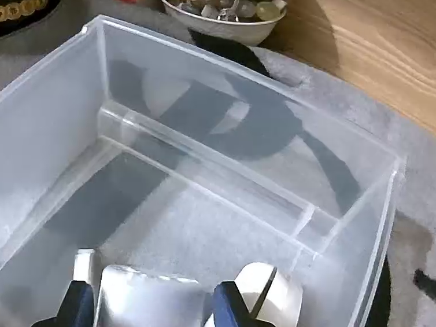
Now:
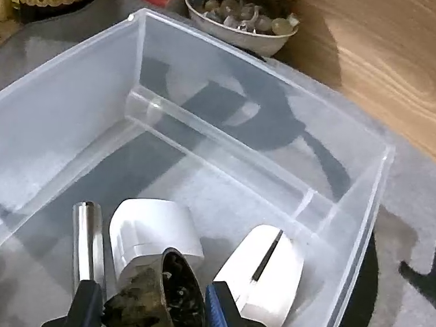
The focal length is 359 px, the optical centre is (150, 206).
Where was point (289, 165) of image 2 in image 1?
[286, 176]
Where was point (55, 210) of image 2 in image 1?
[30, 254]
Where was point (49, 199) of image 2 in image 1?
[22, 242]
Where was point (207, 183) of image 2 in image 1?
[194, 207]
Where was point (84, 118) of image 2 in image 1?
[49, 149]
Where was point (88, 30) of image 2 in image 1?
[55, 39]
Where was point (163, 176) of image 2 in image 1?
[144, 203]
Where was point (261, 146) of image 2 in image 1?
[254, 154]
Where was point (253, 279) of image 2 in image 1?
out of view
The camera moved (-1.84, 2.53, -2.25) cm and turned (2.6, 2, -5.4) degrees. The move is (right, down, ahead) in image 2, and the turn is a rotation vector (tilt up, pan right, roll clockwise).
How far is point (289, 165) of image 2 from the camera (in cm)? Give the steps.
Same point in image 1: (286, 176)
Lens distortion: too large to triangulate
Depth ≈ 20.4 cm
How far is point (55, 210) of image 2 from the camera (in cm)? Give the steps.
Same point in image 1: (30, 254)
Lens distortion: too large to triangulate
Depth ≈ 19.8 cm
